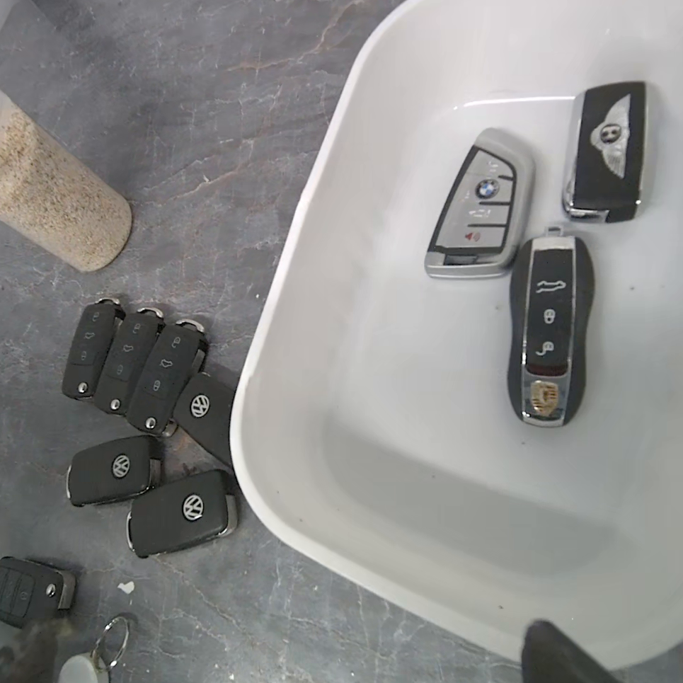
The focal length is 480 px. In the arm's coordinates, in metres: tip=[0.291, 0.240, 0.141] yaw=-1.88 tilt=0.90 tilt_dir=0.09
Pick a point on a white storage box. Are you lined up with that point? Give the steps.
White storage box: at (435, 527)
Going straight down, the gripper lands at: (388, 598)
Offset right in the image ≈ 0.005 m
Offset up in the image ≈ 0.023 m
Image right, in the arm's axes = (cos(yaw), sin(yaw)) = (cos(-1.88), sin(-1.88)) = (-0.304, -0.953)
Image up, in the arm's axes = (-sin(yaw), cos(yaw)) = (0.953, -0.304)
Move = offset right · image right + offset up · image up = 0.005 · (-0.304, -0.953) + 0.023 · (0.953, -0.304) = (0.020, -0.012) m
New position = tip + move = (0.291, 0.240) + (0.020, -0.012) = (0.311, 0.228) m
Length of the move = √(0.020² + (-0.012)²) = 0.023 m
Lined up (within 0.02 m)? 0.023 ≥ 0.02, so no
